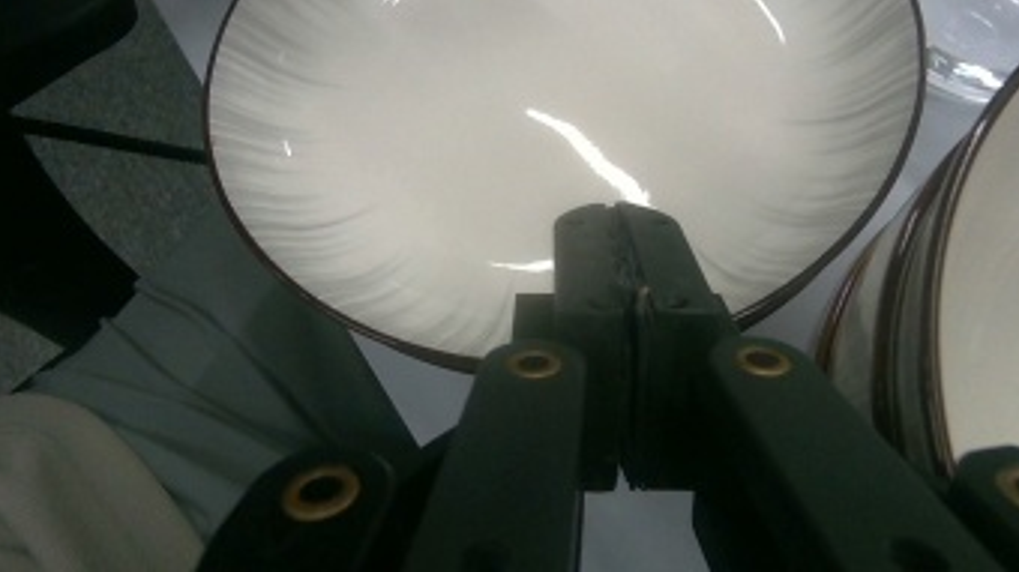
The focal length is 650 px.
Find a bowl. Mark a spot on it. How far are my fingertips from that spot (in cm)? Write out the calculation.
Where the fingertips would meet: at (603, 252), depth ≈ 11.2 cm
Bowl: at (540, 34), depth ≈ 21.2 cm
Ahead = object depth - fingertip depth = 21.2 - 11.2 = 10.0 cm
Right of the fingertips ≈ -1.2 cm
Down from the fingertips ≈ -6.5 cm
Total distance = √(ahead² + right² + down²) = √(10.0² + (-1.2)² + (-6.5)²) = 12.0 cm
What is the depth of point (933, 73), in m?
0.206
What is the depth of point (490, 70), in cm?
20.8
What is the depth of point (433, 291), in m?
0.169
